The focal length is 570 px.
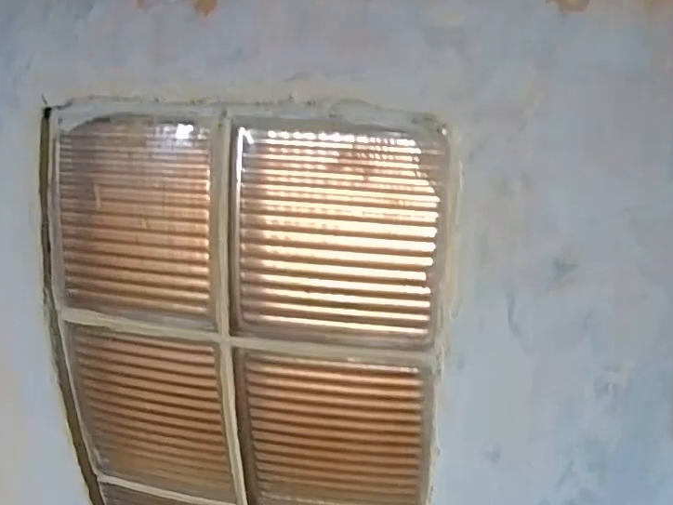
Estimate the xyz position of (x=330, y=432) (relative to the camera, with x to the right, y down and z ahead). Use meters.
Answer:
(-0.011, 0.162, 0.508)

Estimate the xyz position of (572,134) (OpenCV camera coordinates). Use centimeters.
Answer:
(16.9, -8.7, 38.6)

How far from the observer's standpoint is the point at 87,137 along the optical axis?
47.0cm

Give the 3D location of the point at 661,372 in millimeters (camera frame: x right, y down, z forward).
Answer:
(266, 104, 415)

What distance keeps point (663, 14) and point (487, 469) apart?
40.8 cm

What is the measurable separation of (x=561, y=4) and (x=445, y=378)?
1.007 ft

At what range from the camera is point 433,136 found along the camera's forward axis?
0.422m

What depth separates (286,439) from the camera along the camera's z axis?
1.710 ft

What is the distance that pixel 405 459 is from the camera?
0.499m

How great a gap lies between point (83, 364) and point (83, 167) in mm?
194

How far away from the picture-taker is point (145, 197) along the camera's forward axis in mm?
474

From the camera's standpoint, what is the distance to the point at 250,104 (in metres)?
0.429

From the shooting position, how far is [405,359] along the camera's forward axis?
47.6 cm

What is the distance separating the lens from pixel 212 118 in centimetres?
44.6

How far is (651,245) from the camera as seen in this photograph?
0.394m
